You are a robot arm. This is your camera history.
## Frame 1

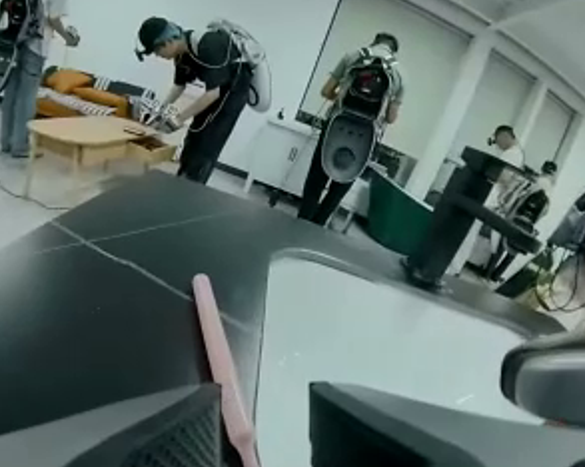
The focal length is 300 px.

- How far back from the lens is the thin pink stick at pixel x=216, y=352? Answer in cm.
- 14.8 centimetres
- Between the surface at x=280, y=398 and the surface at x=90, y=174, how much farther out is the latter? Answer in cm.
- 186.7 centimetres
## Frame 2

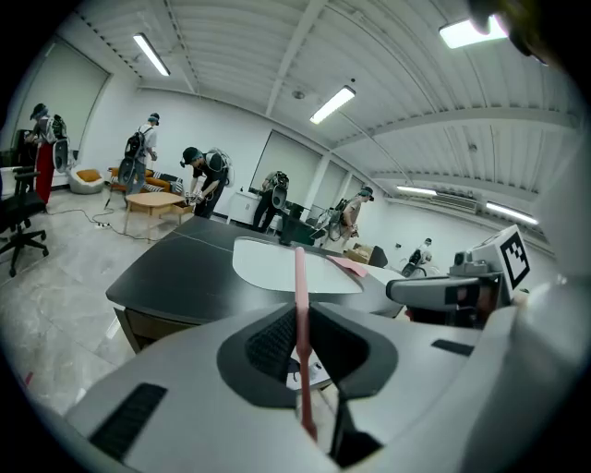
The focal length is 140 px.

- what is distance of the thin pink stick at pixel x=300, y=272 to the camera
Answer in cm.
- 13.9 centimetres
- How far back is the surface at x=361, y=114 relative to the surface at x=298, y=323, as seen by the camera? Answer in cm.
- 179.3 centimetres
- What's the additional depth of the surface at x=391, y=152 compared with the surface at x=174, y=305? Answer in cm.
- 239.3 centimetres
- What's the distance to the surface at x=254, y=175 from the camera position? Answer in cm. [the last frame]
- 331.3 centimetres
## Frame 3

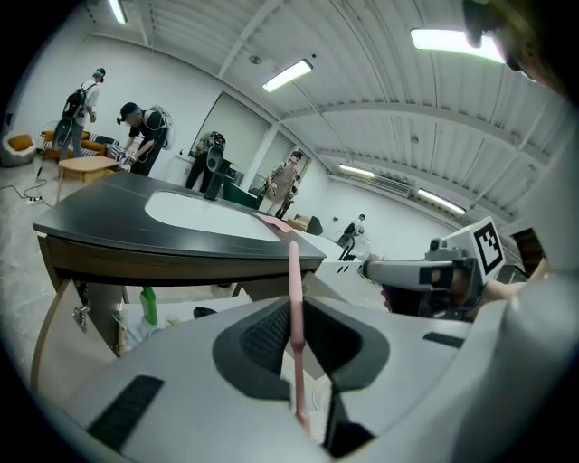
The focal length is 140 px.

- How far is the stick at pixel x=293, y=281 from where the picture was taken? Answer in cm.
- 12.6 centimetres
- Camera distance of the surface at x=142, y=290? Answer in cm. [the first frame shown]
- 17.7 centimetres
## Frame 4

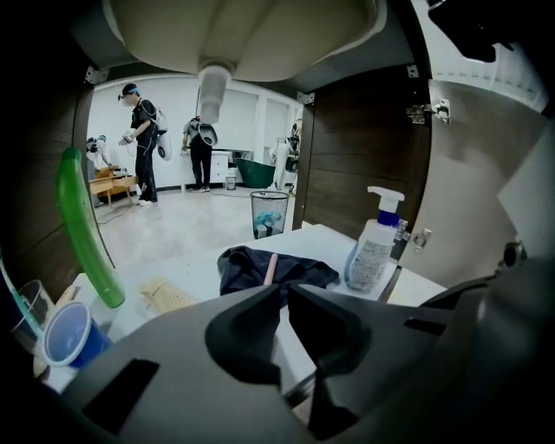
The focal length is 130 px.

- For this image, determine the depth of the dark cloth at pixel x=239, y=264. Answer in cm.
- 19.8 centimetres
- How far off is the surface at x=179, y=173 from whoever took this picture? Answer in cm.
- 219.4 centimetres
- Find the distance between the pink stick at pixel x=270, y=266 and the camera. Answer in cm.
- 20.6 centimetres
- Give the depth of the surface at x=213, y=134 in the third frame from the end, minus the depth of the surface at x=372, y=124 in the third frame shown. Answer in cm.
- 60.3 centimetres
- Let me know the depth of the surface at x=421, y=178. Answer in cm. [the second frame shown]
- 265.3 centimetres
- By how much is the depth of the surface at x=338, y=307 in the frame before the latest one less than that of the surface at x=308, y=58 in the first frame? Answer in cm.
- 299.1 centimetres
